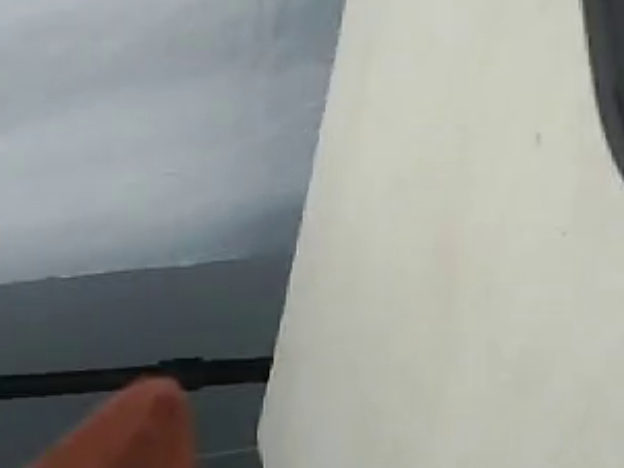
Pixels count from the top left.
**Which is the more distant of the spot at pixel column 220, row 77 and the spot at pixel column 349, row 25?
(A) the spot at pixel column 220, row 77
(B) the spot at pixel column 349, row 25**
A

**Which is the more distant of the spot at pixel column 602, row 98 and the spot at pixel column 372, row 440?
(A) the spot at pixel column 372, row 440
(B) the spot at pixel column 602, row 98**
A

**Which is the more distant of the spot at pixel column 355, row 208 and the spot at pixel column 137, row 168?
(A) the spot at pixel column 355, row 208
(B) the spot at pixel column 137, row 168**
B

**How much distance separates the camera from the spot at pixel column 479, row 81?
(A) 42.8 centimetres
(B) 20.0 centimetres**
A

